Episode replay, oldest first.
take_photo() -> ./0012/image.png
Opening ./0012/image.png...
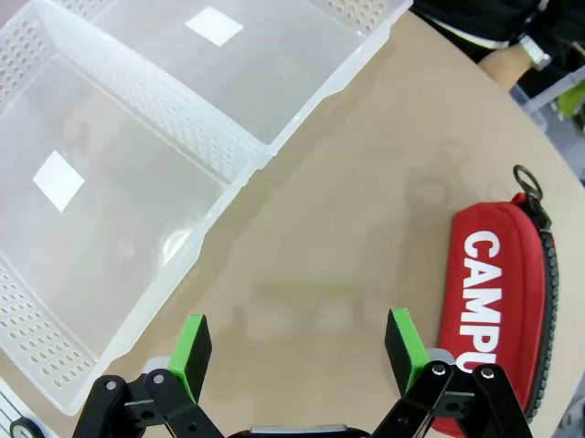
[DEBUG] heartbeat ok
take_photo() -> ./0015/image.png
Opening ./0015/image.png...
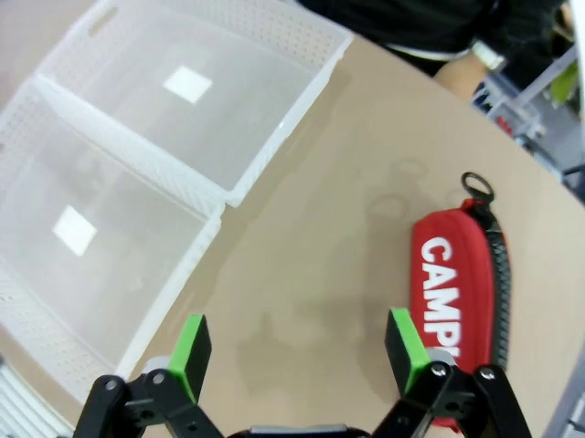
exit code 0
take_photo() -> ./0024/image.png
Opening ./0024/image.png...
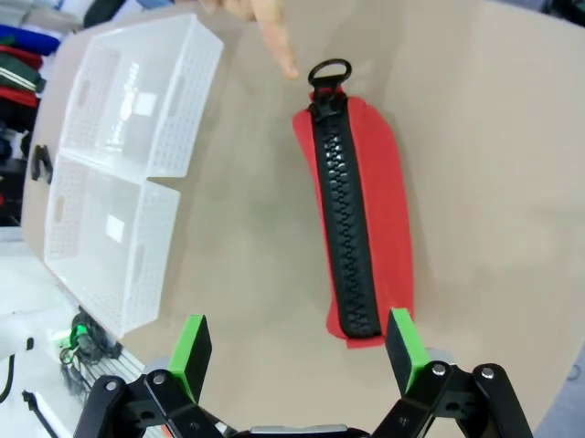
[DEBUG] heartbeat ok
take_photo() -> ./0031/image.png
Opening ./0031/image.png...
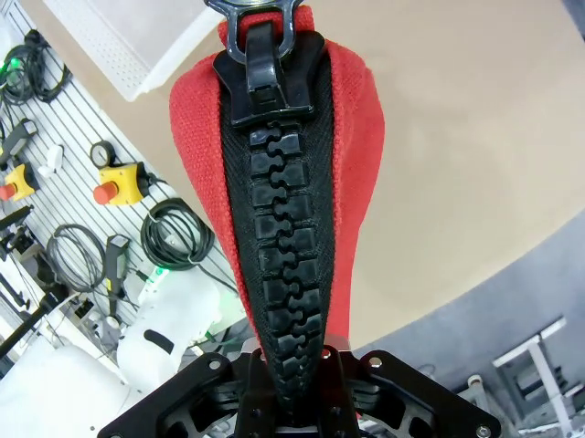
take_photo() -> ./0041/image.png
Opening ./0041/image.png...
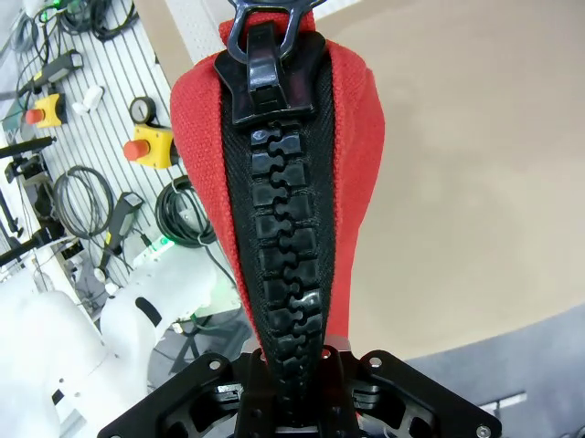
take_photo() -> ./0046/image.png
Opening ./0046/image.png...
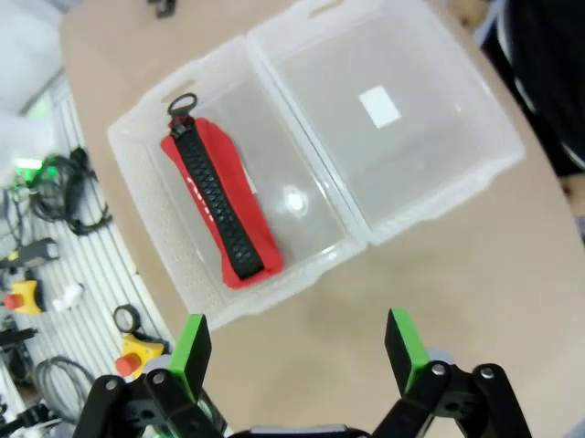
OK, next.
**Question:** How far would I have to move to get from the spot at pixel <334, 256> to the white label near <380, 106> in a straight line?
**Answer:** 20.8cm

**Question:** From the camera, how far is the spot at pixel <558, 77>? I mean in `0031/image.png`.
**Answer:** 29.0cm

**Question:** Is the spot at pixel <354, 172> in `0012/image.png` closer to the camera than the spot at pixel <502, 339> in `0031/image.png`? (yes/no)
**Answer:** yes

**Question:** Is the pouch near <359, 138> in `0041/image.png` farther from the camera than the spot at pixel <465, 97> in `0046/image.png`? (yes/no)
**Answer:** no

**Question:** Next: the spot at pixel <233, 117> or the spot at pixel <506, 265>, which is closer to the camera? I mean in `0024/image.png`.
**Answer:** the spot at pixel <506, 265>

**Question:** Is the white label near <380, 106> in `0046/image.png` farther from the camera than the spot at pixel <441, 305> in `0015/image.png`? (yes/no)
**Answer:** yes

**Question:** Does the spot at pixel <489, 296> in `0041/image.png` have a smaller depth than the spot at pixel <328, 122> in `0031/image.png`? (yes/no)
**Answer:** no

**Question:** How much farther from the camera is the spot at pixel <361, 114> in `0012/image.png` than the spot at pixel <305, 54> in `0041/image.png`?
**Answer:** 21.3cm

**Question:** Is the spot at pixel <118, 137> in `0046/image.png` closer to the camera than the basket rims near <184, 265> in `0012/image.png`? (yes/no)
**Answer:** no

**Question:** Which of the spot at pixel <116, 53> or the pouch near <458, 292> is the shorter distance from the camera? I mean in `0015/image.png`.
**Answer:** the pouch near <458, 292>

